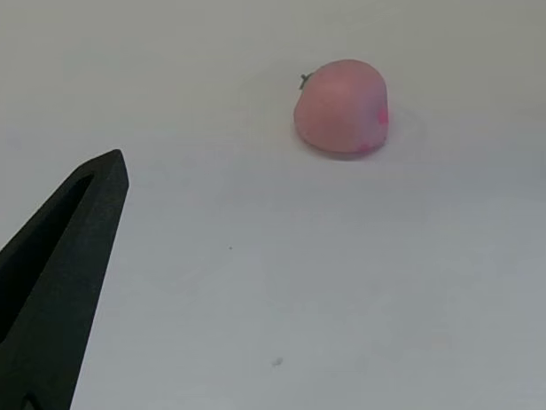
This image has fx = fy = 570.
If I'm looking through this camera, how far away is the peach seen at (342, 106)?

0.344 m

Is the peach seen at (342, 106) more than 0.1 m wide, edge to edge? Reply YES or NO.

NO

